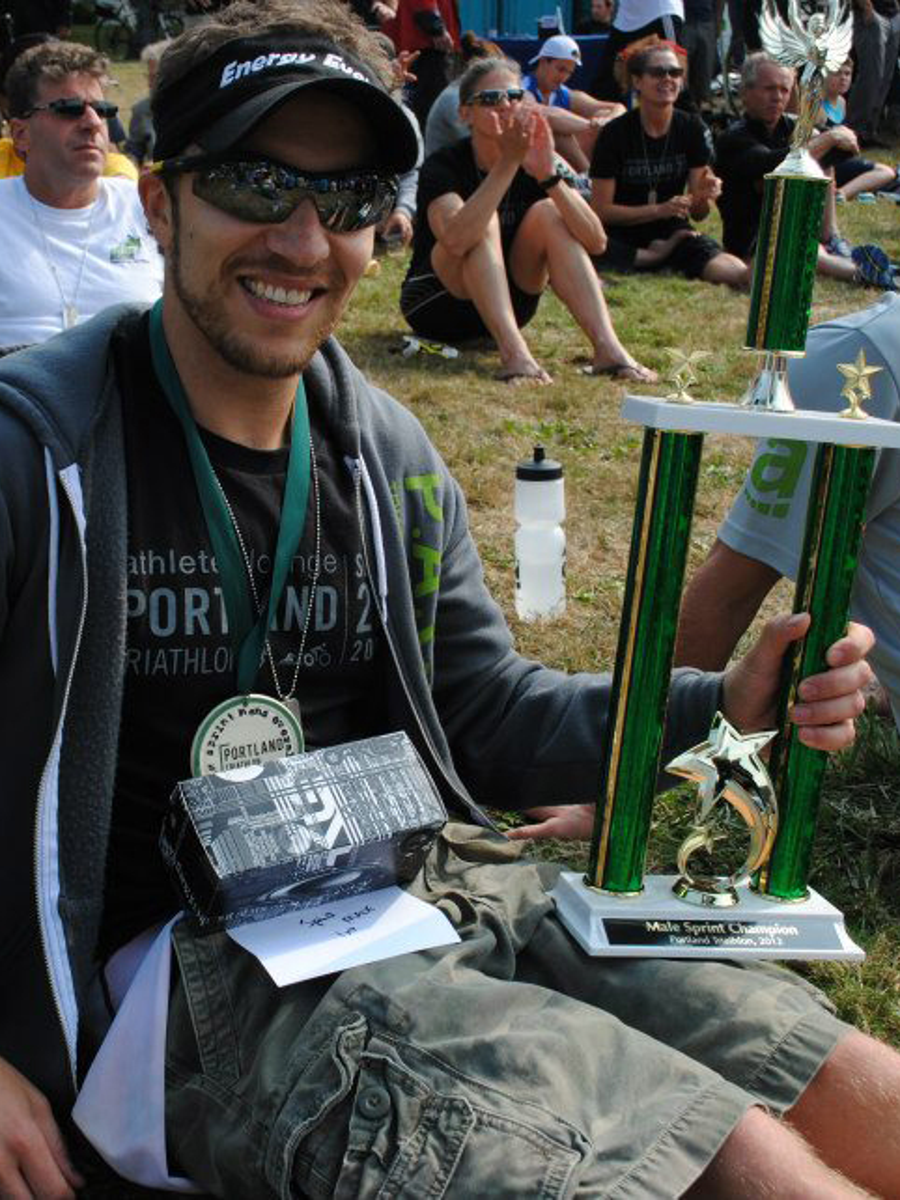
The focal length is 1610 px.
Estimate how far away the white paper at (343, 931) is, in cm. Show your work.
Opposite edges: (255, 959), (441, 912)
Actual size ≈ 26.1 cm
Apparent size = √((441 − 255)² + (959 − 912)²) = 192 px
Distance from the camera = focal length × actual size / apparent size = 1610 × 26.1 / 192 = 218.9 cm
